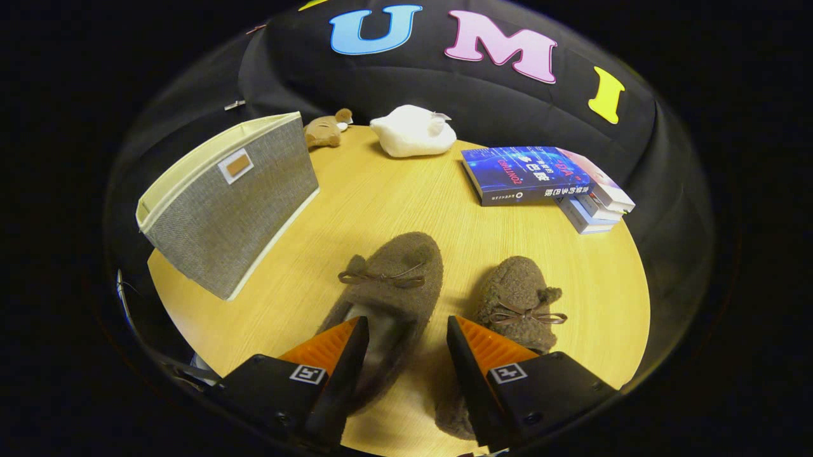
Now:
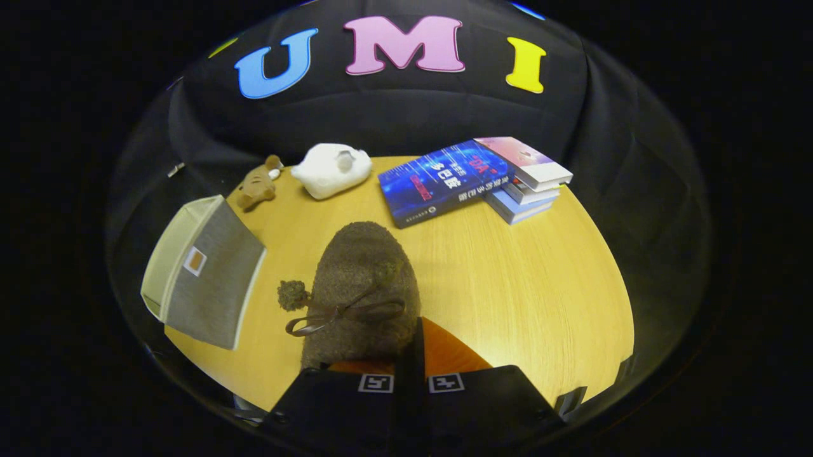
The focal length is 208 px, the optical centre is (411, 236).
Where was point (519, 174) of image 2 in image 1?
[597, 189]
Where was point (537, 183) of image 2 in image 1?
[611, 201]
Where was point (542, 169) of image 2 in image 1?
[614, 192]
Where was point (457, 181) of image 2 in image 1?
[546, 176]
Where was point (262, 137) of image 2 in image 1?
[338, 92]
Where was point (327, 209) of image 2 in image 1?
[400, 168]
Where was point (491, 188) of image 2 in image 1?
[573, 193]
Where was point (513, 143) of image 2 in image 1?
[587, 161]
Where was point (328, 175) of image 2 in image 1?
[414, 134]
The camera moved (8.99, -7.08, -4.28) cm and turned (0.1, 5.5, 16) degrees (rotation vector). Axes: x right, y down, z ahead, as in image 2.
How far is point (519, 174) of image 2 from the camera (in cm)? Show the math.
In image 1: (597, 189)
Lens distortion: too large to triangulate
Depth ≈ 38.7 cm
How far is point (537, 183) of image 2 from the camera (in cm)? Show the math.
In image 1: (611, 201)
Lens distortion: too large to triangulate
Depth ≈ 35.0 cm
